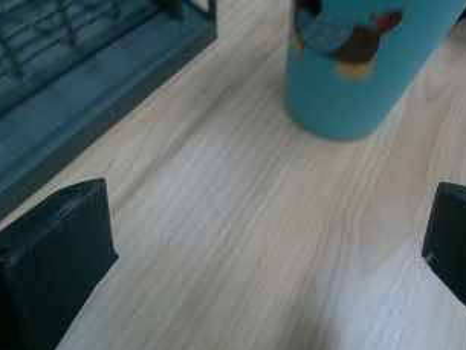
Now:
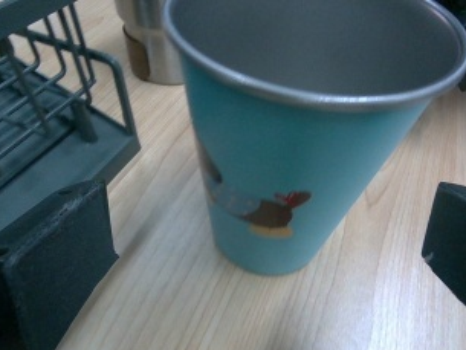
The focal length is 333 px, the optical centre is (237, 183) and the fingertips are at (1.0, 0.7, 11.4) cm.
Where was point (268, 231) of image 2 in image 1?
[351, 69]
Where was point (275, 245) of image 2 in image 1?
[353, 90]
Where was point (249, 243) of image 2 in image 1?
[327, 93]
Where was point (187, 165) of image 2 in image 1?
[262, 51]
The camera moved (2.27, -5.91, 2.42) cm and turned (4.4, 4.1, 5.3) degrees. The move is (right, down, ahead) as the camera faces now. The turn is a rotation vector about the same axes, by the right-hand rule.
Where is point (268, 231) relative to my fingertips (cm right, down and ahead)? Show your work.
In image 1: (351, 69)
Lens distortion: small
With the camera's turn undone = (351, 69) rotated by (-4.4, -4.1, -5.3) degrees = (313, 90)
Shift in y = 90 - 231 = -141 px
Pixels from centre = 90 - 183 = -93 px
Depth = (focal length * move down - pixels from centre * move ahead) / shift = (333 * (-5.91) - (-93) * 2.42) / (-141) = (-1968.03 - (-225.06)) / (-141) = -1742.97 / (-141) = 12.4 cm
Right of the camera = (x - centre x) * depth / focal length = (268 - 237) * 12.4 / 333 = 1.2 cm
Down from the camera = (y - centre y) * depth / focal length = (231 - 183) * 12.4 / 333 = 1.8 cm
From the fingertips = (right, down, depth) - fingertips = (1.2, 1.8, 12.4) - (1.0, 0.7, 11.4) = (0.2, 1.1, 1.0) cm
Is that point where the fingertips would close? maybe
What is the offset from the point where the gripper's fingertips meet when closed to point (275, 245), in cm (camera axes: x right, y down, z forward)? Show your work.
In image 1: (353, 90)
Lens distortion: small
With the camera's turn undone = (353, 90) rotated by (-4.4, -4.1, -5.3) degrees = (318, 110)
Shift in y = 110 - 245 = -135 px
Pixels from centre = 110 - 183 = -73 px
Depth = (focal length * move down - pixels from centre * move ahead) / shift = (333 * (-5.91) - (-73) * 2.42) / (-135) = (-1968.03 - (-176.66)) / (-135) = -1791.37 / (-135) = 13.3 cm
Right of the camera = (x - centre x) * depth / focal length = (275 - 237) * 13.3 / 333 = 1.5 cm
Down from the camera = (y - centre y) * depth / focal length = (245 - 183) * 13.3 / 333 = 2.5 cm
From the fingertips = (right, down, depth) - fingertips = (1.5, 2.5, 13.3) - (1.0, 0.7, 11.4) = (0.5, 1.8, 1.9) cm
Is that point where the fingertips would close? no
